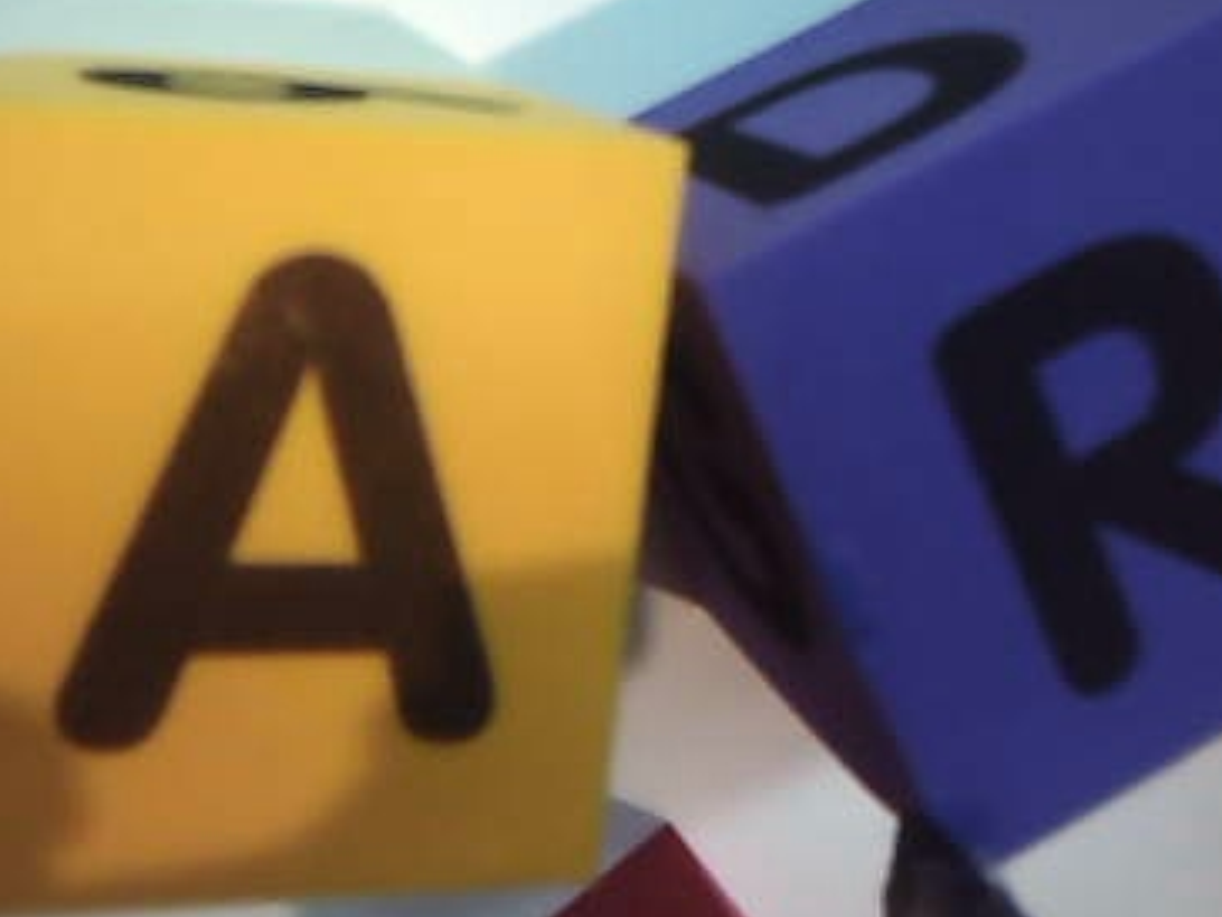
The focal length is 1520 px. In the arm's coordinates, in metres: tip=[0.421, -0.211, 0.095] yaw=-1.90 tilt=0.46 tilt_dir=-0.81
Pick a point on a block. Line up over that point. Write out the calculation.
Block: pixel (236, 505)
Going straight down, the gripper lands at: (342, 851)
Offset right in the picture ≈ -0.007 m
Offset up in the picture ≈ 0.023 m
Picture right, in the arm's axes = (cos(yaw), sin(yaw)) = (cos(-1.90), sin(-1.90)) = (-0.323, -0.946)
Picture up, in the arm's axes = (-sin(yaw), cos(yaw)) = (0.946, -0.323)
Move = offset right × picture right + offset up × picture up = -0.007 × (-0.323, -0.946) + 0.023 × (0.946, -0.323) = (0.024, -0.001) m
Target = tip + move = (0.421, -0.211) + (0.024, -0.001) = (0.445, -0.212) m
Distance to move = √(0.024² + (-0.001)²) = 0.024 m
Lined up before the move (within 0.02 m)? 0.024 ≥ 0.02, so no
